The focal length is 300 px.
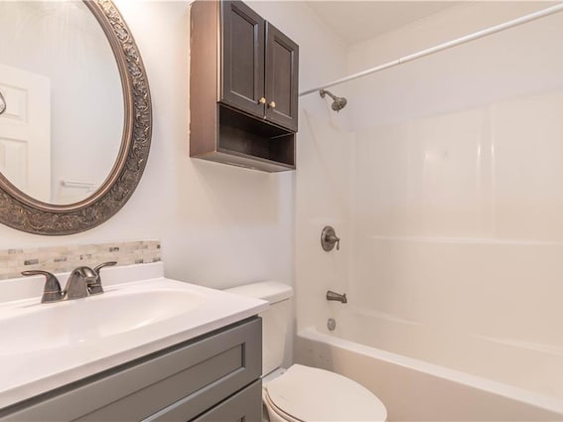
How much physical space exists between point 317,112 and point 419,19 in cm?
100

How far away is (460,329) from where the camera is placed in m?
1.92

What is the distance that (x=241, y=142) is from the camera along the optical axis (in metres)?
1.48

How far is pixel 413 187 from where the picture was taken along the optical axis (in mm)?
2121

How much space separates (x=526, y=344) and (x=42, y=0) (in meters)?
2.65

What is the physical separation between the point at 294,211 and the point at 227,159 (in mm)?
639

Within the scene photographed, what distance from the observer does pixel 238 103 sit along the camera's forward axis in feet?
3.93

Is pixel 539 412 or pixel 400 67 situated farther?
pixel 400 67

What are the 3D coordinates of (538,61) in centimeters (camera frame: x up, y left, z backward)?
(87, -148, -177)

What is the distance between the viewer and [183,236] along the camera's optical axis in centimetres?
123

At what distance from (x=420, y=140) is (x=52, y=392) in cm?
223

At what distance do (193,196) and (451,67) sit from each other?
6.28ft

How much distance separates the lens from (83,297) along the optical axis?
856 millimetres

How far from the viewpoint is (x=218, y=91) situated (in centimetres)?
114

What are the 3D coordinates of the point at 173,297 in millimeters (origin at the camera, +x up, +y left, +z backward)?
(-276, 347, -967)

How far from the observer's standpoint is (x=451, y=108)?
2026 millimetres

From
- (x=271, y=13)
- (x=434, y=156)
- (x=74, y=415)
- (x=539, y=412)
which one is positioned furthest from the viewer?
(x=434, y=156)

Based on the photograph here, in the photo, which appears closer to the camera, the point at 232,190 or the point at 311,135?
the point at 232,190

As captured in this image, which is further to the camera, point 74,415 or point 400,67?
point 400,67

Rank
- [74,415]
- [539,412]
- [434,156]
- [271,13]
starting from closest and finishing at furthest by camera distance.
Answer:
[74,415] → [539,412] → [271,13] → [434,156]

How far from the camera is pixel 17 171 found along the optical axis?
832 mm

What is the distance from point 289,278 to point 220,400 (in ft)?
3.56

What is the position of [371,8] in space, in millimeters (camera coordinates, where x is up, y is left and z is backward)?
(1324, -589, -1994)
